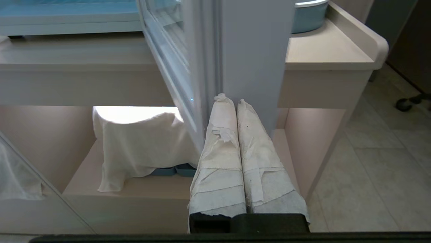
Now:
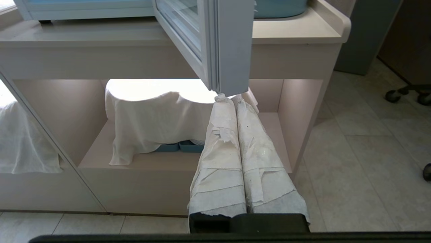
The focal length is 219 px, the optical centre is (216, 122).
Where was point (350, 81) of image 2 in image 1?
hidden
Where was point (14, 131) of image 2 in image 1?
out of view
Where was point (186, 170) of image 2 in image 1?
[183, 199]
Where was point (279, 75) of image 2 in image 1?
[294, 104]
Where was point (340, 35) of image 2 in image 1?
[373, 60]
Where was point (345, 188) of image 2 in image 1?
[356, 208]
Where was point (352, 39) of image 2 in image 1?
hidden
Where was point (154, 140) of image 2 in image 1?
[147, 164]
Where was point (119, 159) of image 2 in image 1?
[109, 184]
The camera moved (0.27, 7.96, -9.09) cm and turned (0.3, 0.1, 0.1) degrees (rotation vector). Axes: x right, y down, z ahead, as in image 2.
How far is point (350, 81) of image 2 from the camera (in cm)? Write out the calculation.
Same point in image 1: hidden, so can't triangulate
Depth ≈ 185.3 cm
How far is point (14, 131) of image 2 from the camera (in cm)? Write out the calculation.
Same point in image 1: out of view, so can't triangulate
Depth ≈ 82.3 cm
